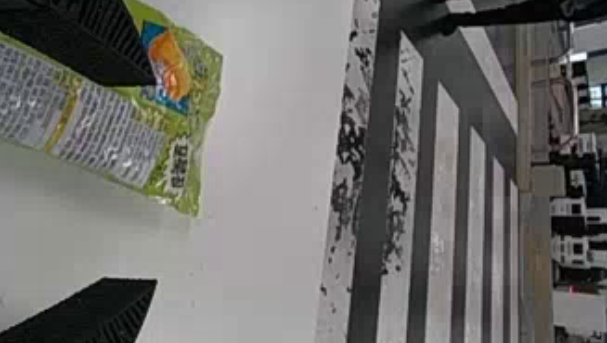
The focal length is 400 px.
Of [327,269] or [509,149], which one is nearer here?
[327,269]

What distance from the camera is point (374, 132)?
7.738 feet

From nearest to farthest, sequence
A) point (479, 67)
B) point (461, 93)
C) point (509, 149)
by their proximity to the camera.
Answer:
1. point (461, 93)
2. point (479, 67)
3. point (509, 149)

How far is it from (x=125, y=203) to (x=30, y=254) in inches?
3.20

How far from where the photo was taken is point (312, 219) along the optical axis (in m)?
0.559

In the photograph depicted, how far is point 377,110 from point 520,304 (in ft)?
14.999

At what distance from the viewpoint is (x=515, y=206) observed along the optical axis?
557.0cm

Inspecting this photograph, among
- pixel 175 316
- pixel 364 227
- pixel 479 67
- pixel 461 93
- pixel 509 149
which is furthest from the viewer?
pixel 509 149

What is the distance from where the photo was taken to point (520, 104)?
617.3cm

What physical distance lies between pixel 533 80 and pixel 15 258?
24.262ft

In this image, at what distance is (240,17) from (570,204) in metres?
9.013

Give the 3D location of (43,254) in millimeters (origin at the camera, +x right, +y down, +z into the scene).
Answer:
(-192, 62, 291)

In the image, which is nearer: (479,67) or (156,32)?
(156,32)

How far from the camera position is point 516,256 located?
5521mm

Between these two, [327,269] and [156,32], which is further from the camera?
[327,269]

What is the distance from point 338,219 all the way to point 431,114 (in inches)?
61.65

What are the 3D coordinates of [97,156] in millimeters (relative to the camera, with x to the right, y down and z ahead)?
(-148, -11, 286)

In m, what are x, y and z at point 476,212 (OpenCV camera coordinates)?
(1.707, 0.407, 4.005)

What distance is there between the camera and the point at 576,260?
7.599 meters

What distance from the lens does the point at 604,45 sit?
11.586m

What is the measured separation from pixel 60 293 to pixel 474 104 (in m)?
4.388

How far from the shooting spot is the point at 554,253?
7.770 metres

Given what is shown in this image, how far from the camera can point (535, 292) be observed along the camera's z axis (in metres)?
6.161
